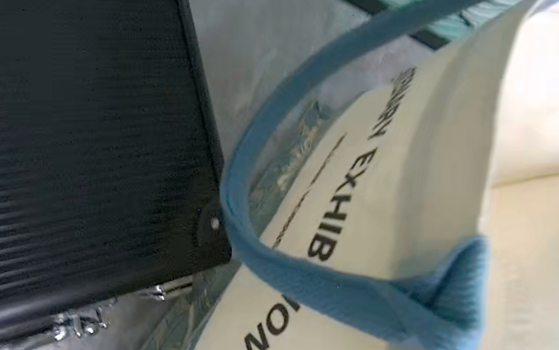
**Question:** Please tell me the depth of the spot at (84, 15) as seen from the camera. Reply in plain English.
**Answer:** The spot at (84, 15) has a depth from the camera of 10.2 inches.

**Question:** Find the distance between the spot at (293, 337) and the camera. Reply in plain English.
**Answer:** The depth of the spot at (293, 337) is 6.8 inches.

**Question:** Measure the straight-line distance from the spot at (84, 15) to the spot at (418, 146). Reply in plain English.
**Answer:** Going straight from the spot at (84, 15) to the spot at (418, 146) covers 7.2 inches.

**Question:** Work out how far the spot at (190, 125) is from the spot at (293, 337). Reply in plain English.
**Answer:** The spot at (293, 337) lies at a distance from the spot at (190, 125) of about 6.0 inches.

**Question:** For my depth test, please say which of the spot at (418, 146) and the spot at (99, 223) is the farther object. Reply in plain English.
**Answer:** Comparing the spot at (99, 223) and the spot at (418, 146), the more distant object is the spot at (99, 223).

**Question:** how about the spot at (120, 216), is it farther than 6 inches from the camera
**Answer:** yes

**Question:** The spot at (190, 125) and the spot at (46, 151): which one is nearer to the camera? Reply in plain English.
**Answer:** Of the spot at (190, 125) and the spot at (46, 151), the lower depth value goes to the spot at (46, 151).

